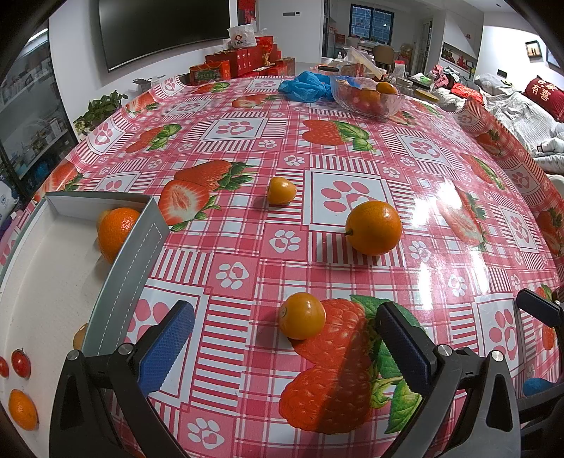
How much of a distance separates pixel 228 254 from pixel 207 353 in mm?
62

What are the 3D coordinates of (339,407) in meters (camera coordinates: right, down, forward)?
(0.027, 0.082, 0.082)

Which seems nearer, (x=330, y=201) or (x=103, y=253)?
(x=103, y=253)

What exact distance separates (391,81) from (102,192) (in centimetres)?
107.5

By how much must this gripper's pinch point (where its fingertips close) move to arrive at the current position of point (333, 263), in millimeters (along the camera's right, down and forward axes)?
(31, -21, 1)

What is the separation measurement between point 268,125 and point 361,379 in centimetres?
27.6

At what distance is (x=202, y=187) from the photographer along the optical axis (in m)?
0.175

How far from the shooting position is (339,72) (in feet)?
2.446

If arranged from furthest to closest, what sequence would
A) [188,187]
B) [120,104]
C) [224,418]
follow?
[120,104], [188,187], [224,418]

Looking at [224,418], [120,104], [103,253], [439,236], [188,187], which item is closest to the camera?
[224,418]

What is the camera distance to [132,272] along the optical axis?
0.105 meters

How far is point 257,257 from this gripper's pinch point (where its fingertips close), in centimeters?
3.0

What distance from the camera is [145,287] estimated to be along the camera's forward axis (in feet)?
0.393

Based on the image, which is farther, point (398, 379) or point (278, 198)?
point (278, 198)

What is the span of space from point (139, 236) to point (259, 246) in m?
0.077

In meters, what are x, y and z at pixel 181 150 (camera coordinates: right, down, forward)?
(-0.120, -0.106, 0.217)

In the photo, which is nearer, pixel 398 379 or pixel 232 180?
pixel 398 379

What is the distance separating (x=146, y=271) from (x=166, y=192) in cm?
8.6

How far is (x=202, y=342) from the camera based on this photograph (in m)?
0.102

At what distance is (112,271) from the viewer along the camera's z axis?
0.087m

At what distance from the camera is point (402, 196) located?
0.559ft

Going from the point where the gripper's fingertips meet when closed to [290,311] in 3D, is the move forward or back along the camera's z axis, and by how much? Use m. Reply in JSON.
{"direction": "back", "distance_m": 0.035}

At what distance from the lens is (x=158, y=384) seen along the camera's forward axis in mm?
61

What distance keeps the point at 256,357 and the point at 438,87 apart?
9.663 ft

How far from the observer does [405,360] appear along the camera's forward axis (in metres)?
0.069

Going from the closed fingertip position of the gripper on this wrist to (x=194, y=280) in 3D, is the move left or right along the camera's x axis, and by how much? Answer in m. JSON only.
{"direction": "left", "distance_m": 0.055}

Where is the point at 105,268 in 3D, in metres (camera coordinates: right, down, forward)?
(-0.134, 0.021, 0.122)
